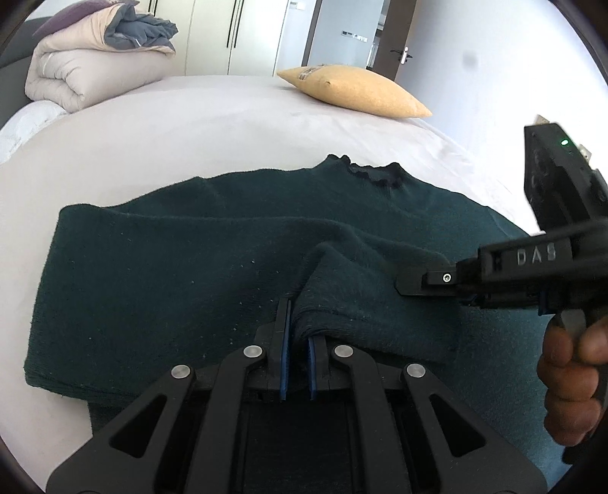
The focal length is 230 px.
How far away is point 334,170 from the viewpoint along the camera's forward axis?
0.26 metres

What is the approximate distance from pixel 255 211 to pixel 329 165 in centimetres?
12.1

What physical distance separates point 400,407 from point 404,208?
0.727ft

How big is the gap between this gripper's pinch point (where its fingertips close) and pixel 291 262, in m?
0.03

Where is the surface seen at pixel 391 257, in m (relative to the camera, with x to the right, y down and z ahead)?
(0.072, 0.008, 0.172)

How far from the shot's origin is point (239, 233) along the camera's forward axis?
0.542 ft

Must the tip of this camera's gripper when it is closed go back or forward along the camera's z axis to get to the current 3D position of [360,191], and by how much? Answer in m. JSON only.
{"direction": "forward", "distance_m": 0.115}

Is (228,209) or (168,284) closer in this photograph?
(168,284)

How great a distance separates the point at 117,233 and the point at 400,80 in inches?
110.77

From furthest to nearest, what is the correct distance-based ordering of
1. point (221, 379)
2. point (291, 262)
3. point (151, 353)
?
point (291, 262), point (151, 353), point (221, 379)

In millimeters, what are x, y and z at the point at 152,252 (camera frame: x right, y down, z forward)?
(-103, 4, 144)

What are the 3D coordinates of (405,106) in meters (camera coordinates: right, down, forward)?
(0.384, -0.501, 0.670)

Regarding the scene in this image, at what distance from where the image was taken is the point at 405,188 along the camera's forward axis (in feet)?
0.89

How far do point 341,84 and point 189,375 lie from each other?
756 millimetres

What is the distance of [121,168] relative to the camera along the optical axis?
24.3 cm

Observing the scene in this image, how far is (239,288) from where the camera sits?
0.13 meters

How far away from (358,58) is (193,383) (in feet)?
13.04

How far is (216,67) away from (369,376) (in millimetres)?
2319

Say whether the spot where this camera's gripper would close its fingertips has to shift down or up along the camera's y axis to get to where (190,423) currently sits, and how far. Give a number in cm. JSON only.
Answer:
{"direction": "down", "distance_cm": 2.0}

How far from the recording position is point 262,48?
4.943 ft

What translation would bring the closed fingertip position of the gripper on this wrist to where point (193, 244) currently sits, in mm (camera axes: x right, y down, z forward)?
(-74, -37, 25)

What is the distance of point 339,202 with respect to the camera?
225mm

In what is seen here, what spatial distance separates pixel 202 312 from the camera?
4.75 inches

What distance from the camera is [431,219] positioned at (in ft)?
0.77

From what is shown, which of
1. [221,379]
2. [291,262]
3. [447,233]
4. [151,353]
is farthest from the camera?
[447,233]

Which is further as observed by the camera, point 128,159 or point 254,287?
point 128,159

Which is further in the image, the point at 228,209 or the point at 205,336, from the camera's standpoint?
the point at 228,209
